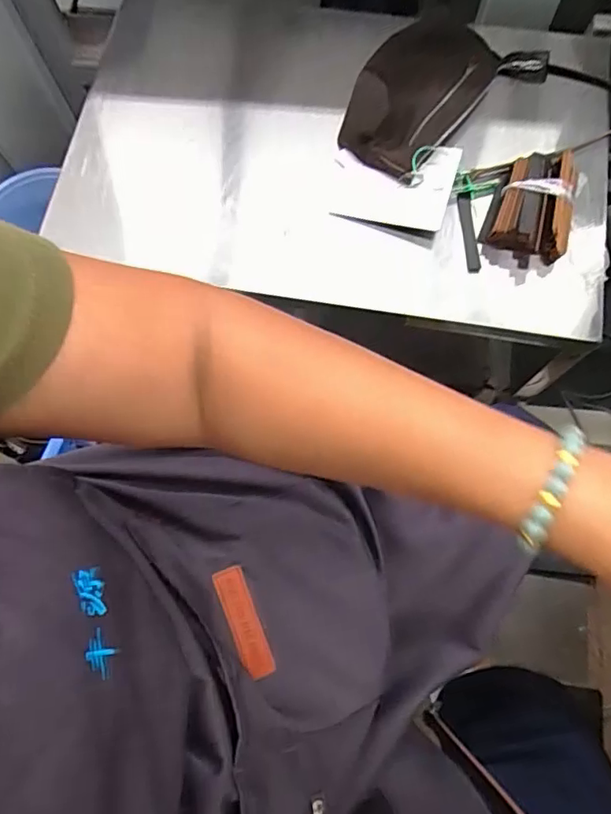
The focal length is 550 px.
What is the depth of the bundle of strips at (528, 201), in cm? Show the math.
Endpoints: (526, 156), (526, 265)
True size ≈ 13.2 cm
Size in pixels = 265 - 156 = 109 px
Distance from the camera = focal length · true size / size in pixels = 550 · 13.2 / 109 = 66.6 cm
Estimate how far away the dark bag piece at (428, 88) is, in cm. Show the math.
Endpoints: (468, 26), (357, 160)
True size ≈ 22.6 cm
Size in pixels = √((468 - 357)² + (160 - 26)²) = 174 px
Distance from the camera = focal length · true size / size in pixels = 550 · 22.6 / 174 = 71.4 cm
